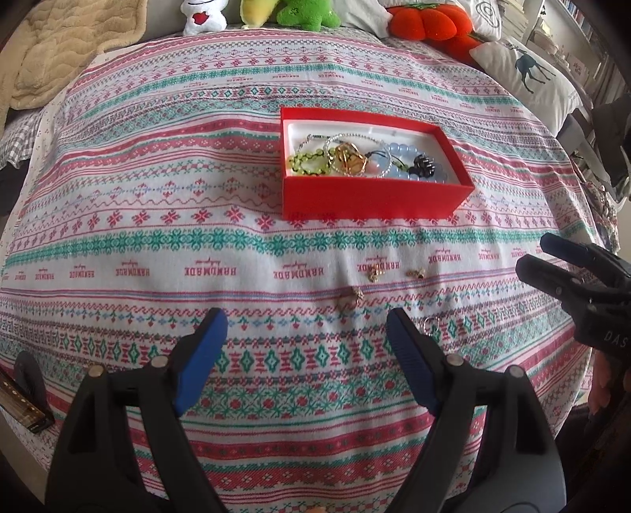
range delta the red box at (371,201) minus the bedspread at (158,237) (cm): 3
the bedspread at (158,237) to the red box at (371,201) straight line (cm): 17
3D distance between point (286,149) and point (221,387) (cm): 19
